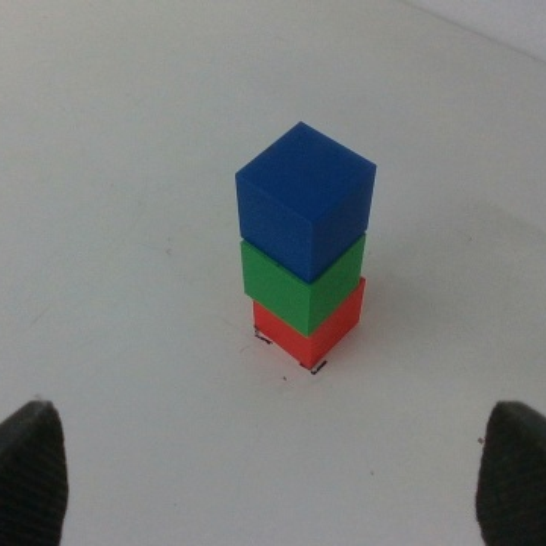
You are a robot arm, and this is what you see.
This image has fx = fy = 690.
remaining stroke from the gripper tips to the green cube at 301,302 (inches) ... 10.0
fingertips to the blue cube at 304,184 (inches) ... 9.0
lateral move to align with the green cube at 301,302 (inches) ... right by 1.1
